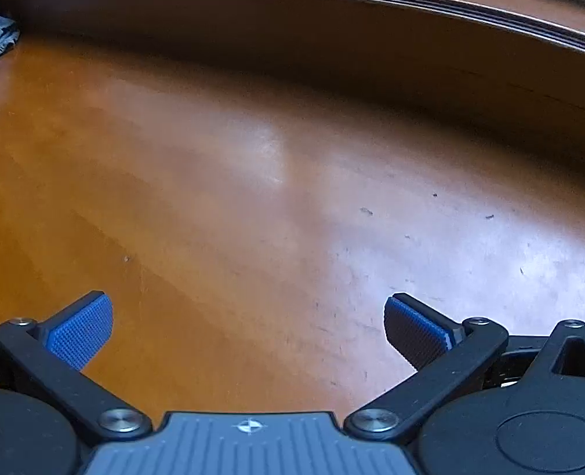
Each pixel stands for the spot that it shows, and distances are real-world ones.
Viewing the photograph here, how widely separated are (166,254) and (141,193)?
0.073 metres

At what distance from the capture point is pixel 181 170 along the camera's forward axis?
1.055 ft

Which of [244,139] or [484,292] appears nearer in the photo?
[484,292]

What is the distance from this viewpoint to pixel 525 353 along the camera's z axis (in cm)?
8.5

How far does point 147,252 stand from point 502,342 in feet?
0.745

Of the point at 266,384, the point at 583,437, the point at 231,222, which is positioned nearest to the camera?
the point at 583,437

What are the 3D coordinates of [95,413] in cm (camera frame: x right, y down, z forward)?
(-3.1, 2.9, 6.1)

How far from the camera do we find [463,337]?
0.294 feet

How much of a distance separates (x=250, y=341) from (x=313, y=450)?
0.525 feet

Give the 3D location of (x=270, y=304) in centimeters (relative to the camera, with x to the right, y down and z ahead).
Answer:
(-1.1, 3.6, 22.7)

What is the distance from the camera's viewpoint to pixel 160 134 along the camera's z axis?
366 mm

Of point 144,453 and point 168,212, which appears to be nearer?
point 144,453

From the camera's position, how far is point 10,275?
0.868 ft

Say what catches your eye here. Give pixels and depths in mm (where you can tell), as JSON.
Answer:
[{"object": "table", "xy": [227, 187], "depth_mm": 299}, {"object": "raised wooden window sill", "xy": [371, 2]}]

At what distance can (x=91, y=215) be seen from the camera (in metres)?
0.299

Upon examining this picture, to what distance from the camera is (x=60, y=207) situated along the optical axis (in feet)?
1.020

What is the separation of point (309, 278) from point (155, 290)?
0.294ft

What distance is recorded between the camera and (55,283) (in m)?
0.254
